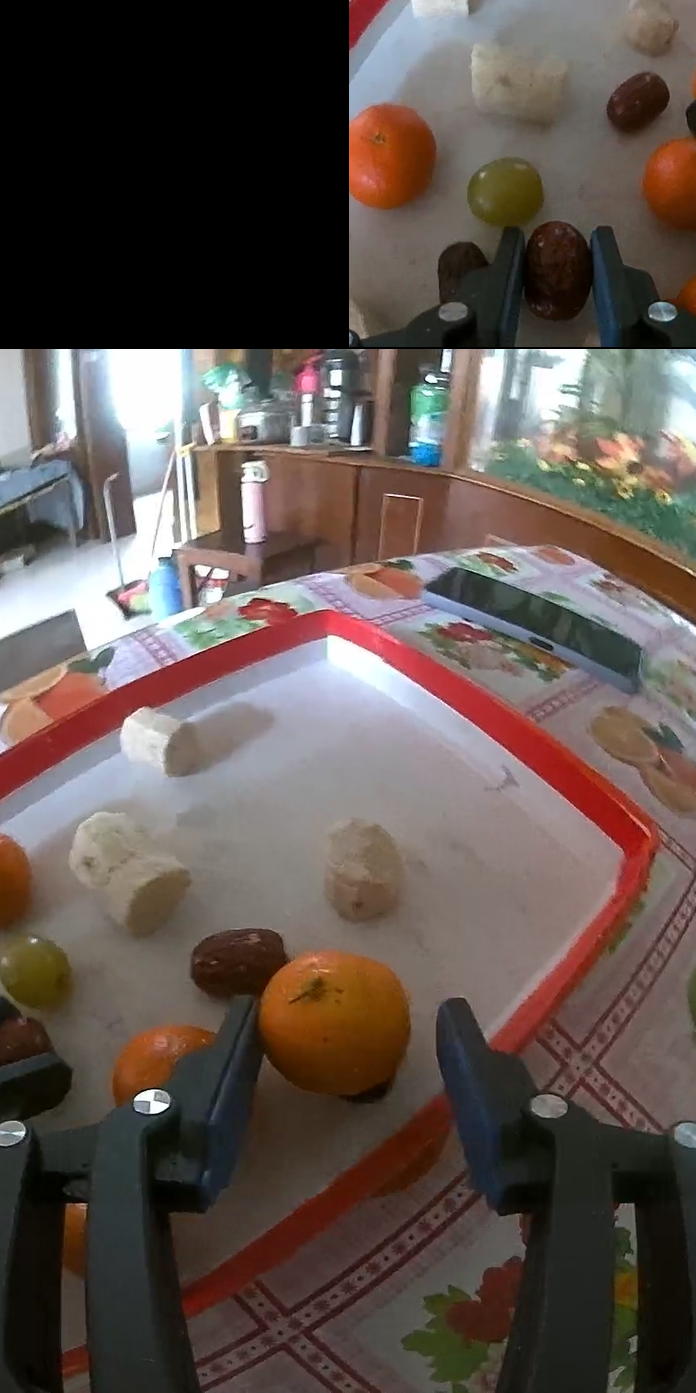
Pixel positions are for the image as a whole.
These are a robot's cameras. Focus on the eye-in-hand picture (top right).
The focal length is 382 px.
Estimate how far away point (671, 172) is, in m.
0.122
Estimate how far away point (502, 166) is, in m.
0.123
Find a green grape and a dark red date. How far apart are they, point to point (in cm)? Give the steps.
Green grape: at (504, 191), depth ≈ 12.0 cm
Dark red date: at (556, 269), depth ≈ 10.6 cm
Gap in the image plane ≈ 2.7 cm
Depth gap = 12.0 − 10.6 = 1.4 cm
Distance = √(gap in the image plane² + depth gap²) = √(2.7² + 1.4²) = 3.0 cm
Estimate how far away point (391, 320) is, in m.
0.110
